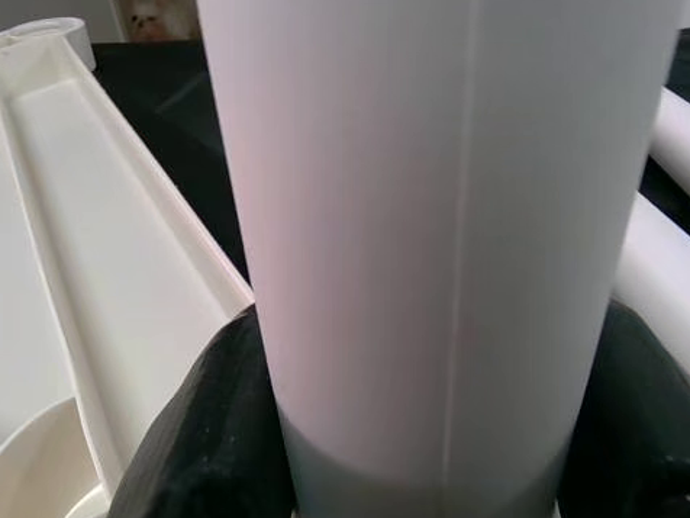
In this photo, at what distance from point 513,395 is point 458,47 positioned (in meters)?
0.03

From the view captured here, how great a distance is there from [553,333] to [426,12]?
0.100ft

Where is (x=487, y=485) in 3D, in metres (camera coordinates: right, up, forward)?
(0.015, -0.023, 0.060)

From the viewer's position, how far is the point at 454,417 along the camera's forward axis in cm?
5.5

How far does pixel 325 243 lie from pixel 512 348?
0.77 inches

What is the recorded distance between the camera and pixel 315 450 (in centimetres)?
6.2

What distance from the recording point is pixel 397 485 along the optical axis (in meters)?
0.06

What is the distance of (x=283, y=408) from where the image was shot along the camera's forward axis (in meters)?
0.06

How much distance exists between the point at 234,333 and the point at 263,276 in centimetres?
1.8

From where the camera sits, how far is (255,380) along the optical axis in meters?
0.07

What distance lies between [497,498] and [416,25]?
0.157 ft

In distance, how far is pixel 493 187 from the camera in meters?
0.05

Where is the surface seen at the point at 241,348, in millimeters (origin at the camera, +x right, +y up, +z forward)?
(-12, -11, 70)

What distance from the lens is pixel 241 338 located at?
72 millimetres

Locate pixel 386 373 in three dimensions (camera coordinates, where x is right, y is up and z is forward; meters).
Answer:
(0.004, -0.011, 0.054)

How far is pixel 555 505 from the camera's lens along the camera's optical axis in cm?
6.9

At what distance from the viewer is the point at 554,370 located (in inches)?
2.19
